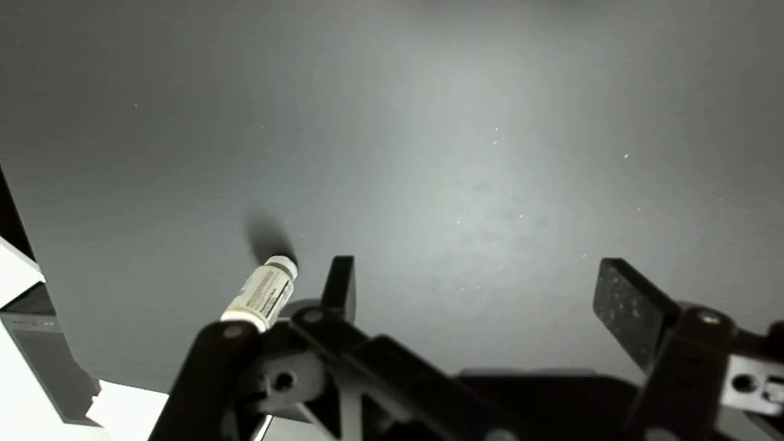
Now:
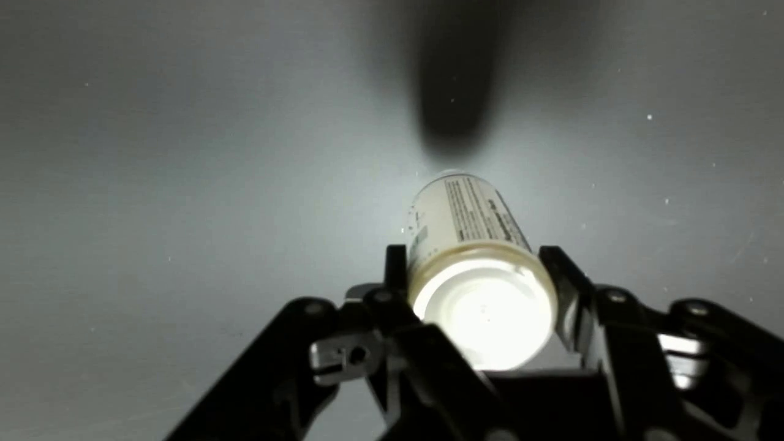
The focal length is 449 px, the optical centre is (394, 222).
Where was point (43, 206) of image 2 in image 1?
[225, 197]
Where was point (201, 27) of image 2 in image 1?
[339, 92]
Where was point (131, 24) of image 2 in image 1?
[296, 90]
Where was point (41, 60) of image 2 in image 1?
[238, 110]
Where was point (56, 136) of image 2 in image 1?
[240, 155]
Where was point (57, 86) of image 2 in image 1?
[245, 125]
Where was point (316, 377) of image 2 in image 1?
on the gripper
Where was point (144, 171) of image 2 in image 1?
[293, 178]
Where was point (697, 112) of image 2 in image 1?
[659, 149]
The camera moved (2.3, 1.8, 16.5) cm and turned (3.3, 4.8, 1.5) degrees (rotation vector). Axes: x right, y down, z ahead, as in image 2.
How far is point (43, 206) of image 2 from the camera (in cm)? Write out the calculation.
In image 1: (225, 197)
Lens distortion: small
With the camera's turn undone = (225, 197) rotated by (-3.3, -4.8, -1.5) degrees = (181, 228)
Disparity in x = 181 - 43 = 138 px
Pixels from centre = 181 - 394 = -213 px
Depth = (focal length * move right - pixels from centre * move ahead) / disparity = (449 * 2.3 - (-213) * 16.5) / 138 = (1032.7 - (-3514.5)) / 138 = 4547.2 / 138 = 33.0 cm
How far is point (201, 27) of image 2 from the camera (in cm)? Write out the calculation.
In image 1: (339, 92)
Lens distortion: small
With the camera's turn undone = (339, 92) rotated by (-3.3, -4.8, -1.5) degrees = (298, 120)
Disparity in x = 298 - 201 = 97 px
Pixels from centre = 298 - 394 = -96 px
Depth = (focal length * move right - pixels from centre * move ahead) / disparity = (449 * 2.3 - (-96) * 16.5) / 97 = (1032.7 - (-1584)) / 97 = 2616.7 / 97 = 27.0 cm
